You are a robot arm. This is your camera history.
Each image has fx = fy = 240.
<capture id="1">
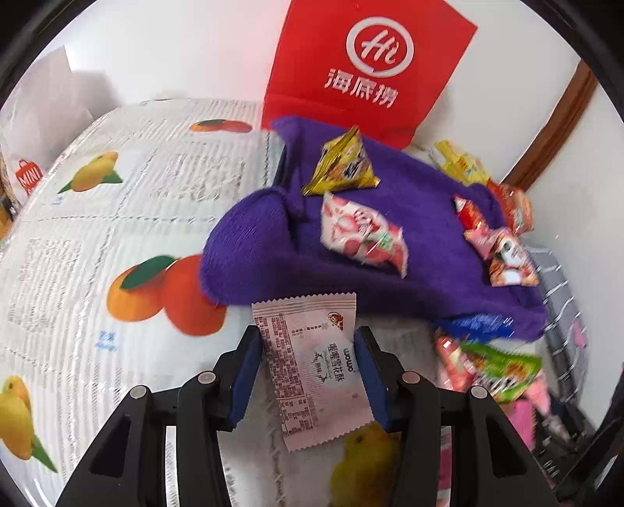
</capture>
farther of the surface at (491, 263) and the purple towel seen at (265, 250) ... The surface at (491, 263)
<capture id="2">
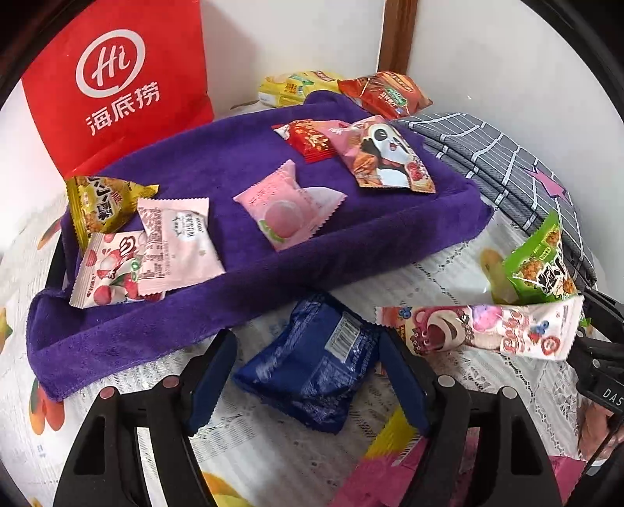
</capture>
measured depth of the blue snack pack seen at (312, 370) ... 3.8 inches
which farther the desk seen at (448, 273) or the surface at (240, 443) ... The desk seen at (448, 273)
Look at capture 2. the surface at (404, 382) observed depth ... 3.1 inches
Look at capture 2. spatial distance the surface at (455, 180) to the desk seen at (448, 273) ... 2.9 inches
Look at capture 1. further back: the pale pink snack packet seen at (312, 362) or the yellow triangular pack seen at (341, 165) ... The yellow triangular pack
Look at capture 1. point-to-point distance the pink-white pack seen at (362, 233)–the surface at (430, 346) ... 3.9 inches
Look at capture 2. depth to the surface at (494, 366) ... 4.1 inches
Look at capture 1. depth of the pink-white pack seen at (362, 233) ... 6.3 inches
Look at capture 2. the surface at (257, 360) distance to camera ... 3.8 inches
